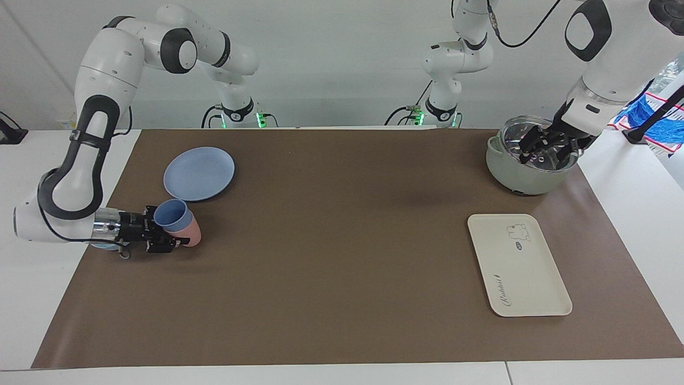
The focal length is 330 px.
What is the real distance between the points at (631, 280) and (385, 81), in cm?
137.3
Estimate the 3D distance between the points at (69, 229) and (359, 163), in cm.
80.9
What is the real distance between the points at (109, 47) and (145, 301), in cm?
61.7
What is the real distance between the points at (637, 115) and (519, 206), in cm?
193.1
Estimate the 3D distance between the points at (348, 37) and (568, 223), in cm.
123.5
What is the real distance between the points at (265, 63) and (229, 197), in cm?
92.5
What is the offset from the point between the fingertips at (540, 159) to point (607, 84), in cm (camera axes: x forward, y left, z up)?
-21.5, 2.1, 10.1
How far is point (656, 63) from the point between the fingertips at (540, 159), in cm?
29.2
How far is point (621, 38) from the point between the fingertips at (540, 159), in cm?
29.9
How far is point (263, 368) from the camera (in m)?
0.78
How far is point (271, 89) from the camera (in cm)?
182.8
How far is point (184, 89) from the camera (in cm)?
179.1
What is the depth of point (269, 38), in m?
1.59
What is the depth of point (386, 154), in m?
1.18
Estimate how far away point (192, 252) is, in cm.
94.3
